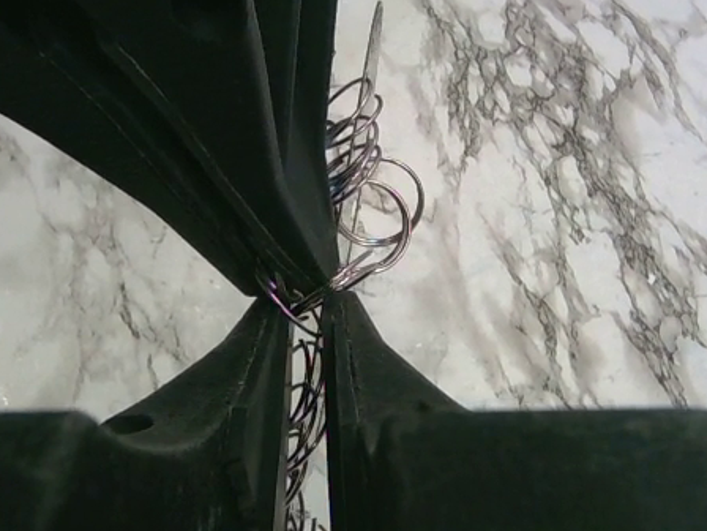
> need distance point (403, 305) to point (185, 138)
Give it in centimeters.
~27.6 cm
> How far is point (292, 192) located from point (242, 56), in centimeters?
~3.8 cm
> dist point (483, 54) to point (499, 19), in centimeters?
~4.3 cm
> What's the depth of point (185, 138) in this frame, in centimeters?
~8.9 cm
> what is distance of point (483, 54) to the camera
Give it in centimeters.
~45.1 cm
